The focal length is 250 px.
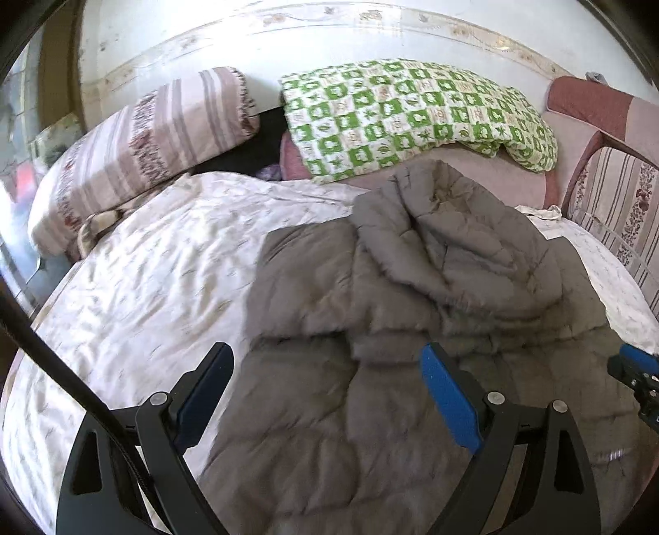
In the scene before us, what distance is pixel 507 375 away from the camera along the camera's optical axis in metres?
0.186

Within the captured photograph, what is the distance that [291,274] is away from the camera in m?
0.245

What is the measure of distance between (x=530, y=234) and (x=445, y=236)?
13.4 centimetres

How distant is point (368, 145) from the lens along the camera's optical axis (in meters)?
0.444

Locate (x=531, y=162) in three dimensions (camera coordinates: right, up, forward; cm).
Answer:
(50.3, 27.7, 42.7)

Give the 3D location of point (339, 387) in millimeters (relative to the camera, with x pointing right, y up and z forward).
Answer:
(9, -89, 186)

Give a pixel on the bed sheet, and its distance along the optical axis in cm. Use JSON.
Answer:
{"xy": [136, 288], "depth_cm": 31.5}

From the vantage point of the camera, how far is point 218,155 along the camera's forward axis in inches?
20.87

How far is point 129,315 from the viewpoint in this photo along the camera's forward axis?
27.1 cm

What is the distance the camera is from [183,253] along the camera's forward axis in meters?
0.383

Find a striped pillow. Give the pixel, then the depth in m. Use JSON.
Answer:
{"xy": [136, 152], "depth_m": 0.397}

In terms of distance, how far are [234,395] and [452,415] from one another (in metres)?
0.172

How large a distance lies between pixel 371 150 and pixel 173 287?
42.5 centimetres

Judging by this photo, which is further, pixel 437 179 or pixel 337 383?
pixel 437 179

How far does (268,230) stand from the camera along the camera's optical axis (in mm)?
445

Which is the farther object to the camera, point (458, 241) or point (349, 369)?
point (458, 241)

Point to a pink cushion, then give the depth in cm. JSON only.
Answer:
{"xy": [494, 176], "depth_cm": 49.8}

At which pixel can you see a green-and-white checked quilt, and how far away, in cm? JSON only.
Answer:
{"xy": [412, 115], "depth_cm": 40.2}

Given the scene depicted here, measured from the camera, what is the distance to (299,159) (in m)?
0.520

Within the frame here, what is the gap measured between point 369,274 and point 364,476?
0.574 feet

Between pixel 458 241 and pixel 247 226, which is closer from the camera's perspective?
pixel 458 241

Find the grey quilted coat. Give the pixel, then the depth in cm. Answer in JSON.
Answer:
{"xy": [412, 329], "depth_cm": 20.1}
